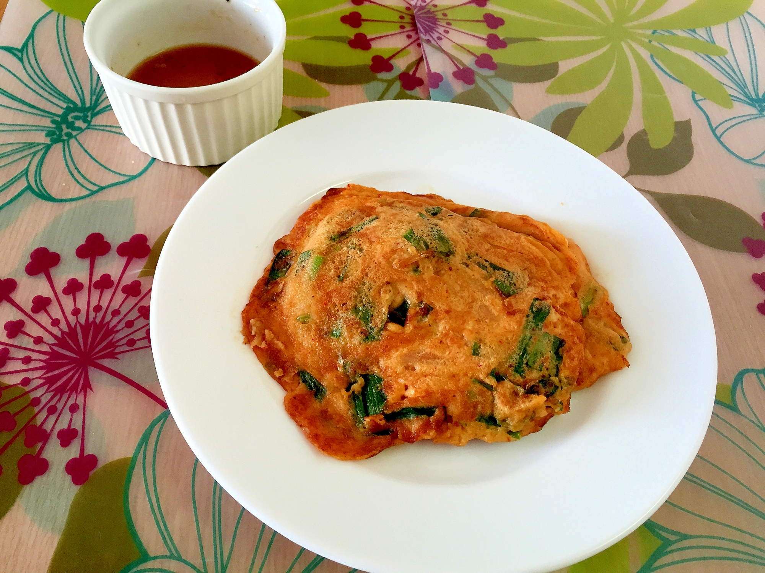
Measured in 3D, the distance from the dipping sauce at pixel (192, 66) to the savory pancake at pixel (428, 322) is 6.7 inches.
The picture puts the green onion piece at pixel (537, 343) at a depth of 9.9 inches.
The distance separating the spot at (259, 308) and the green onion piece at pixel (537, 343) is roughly 4.2 inches.
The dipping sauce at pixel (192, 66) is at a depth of 12.4 inches.
